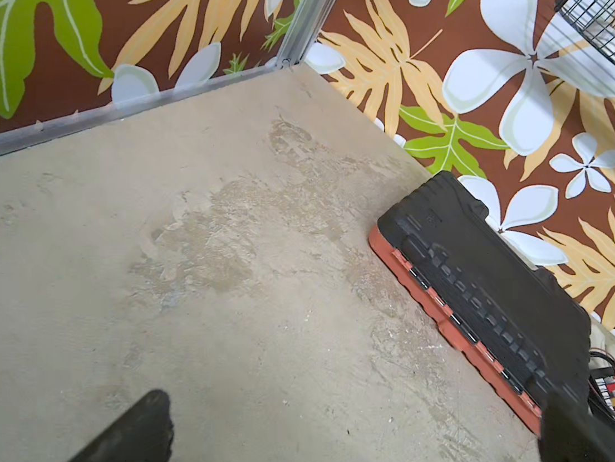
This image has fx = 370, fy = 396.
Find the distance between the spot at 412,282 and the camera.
~394 mm.
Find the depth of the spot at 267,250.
~355 mm.
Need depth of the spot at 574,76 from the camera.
~484 mm.
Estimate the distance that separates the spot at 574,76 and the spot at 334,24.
~384 mm.
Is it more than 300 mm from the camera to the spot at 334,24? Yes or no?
Yes.
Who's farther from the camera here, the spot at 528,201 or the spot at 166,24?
The spot at 528,201.
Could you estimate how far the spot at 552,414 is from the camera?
~87 mm.
